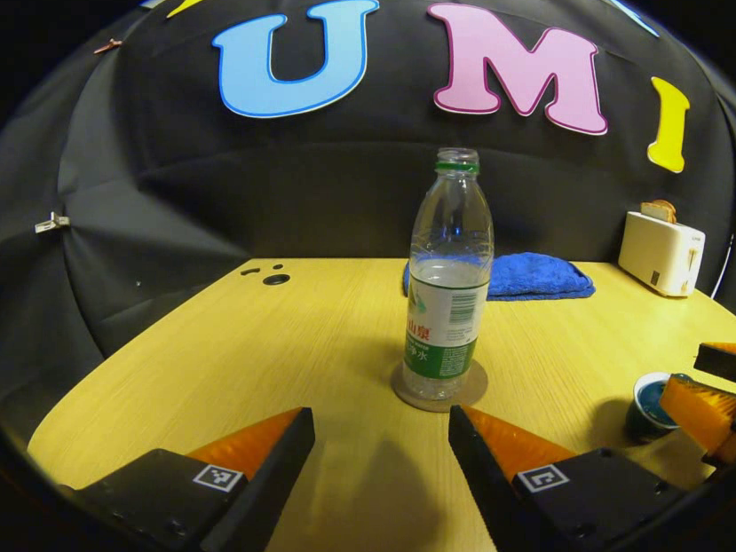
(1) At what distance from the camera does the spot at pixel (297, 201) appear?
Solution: 53.6 centimeters.
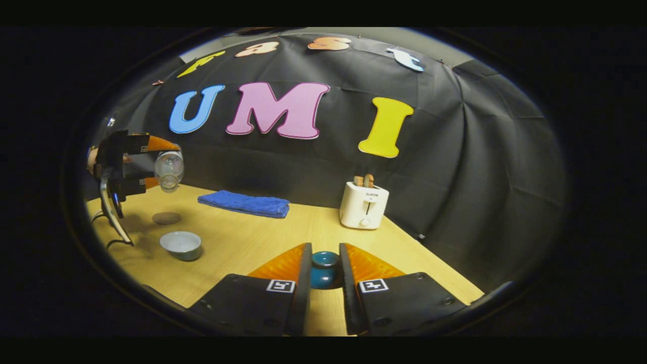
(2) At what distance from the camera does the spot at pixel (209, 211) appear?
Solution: 43.4 centimeters.
